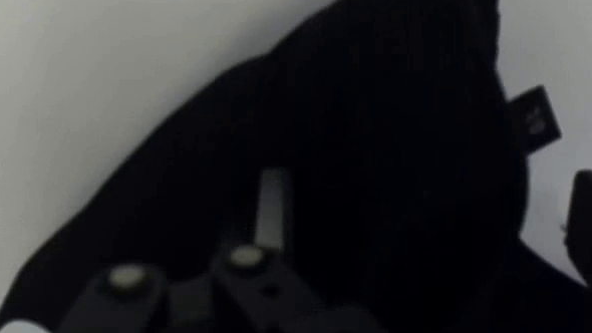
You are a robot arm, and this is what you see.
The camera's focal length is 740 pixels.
In terms of distance to the camera, between the point at (315, 50) and the point at (60, 162) the larger belongs to the point at (60, 162).
From the lens, the point at (280, 76) is about 16.4cm away.
The range from the camera to the point at (586, 9) is 17.5cm.
Measured from the camera, the point at (159, 108) is 18.7cm away.
The point at (546, 118) lies at roughly 18.1cm from the camera.
